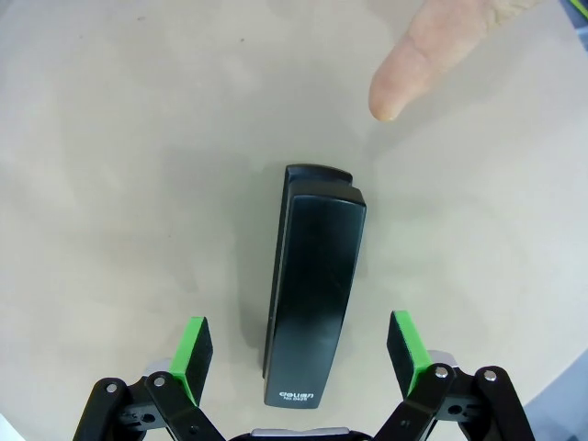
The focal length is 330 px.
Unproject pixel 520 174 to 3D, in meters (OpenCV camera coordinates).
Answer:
(0.135, -0.031, 0.166)

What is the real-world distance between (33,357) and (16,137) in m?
0.157

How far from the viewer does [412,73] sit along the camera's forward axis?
136 millimetres

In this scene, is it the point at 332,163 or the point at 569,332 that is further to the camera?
the point at 569,332

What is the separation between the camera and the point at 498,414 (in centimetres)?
6.9

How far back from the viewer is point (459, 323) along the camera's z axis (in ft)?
0.600

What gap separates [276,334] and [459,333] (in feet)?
0.410

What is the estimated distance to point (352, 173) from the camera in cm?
16.3

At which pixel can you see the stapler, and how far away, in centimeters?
(312, 286), 12.3 centimeters

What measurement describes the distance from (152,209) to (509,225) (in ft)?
0.666

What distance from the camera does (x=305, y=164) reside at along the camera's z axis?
155mm

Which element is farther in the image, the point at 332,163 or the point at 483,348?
the point at 483,348

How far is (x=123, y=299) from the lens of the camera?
0.172 meters

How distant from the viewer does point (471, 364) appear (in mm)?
190

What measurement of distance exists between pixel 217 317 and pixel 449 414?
5.05 inches

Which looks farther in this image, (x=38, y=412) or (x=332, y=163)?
(x=38, y=412)

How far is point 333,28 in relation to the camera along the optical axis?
14.8 cm

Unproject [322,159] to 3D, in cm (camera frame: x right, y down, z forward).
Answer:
(1.4, -3.3, 16.1)
